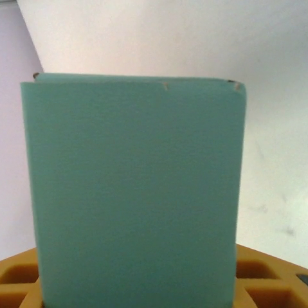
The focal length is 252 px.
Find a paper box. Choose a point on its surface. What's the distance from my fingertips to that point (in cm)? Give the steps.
Where the fingertips would meet: at (139, 249), depth ≈ 9.4 cm
Paper box: at (132, 193), depth ≈ 5.3 cm
Forward = object depth − fingertip depth = 5.3 − 9.4 = -4.1 cm
Right of the fingertips ≈ -0.2 cm
Down from the fingertips ≈ -2.7 cm
Total distance = √(forward² + right² + down²) = √((-4.1)² + (-0.2)² + (-2.7)²) = 4.9 cm
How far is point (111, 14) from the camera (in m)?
0.275
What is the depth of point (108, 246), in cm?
5.4
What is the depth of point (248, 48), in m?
0.154
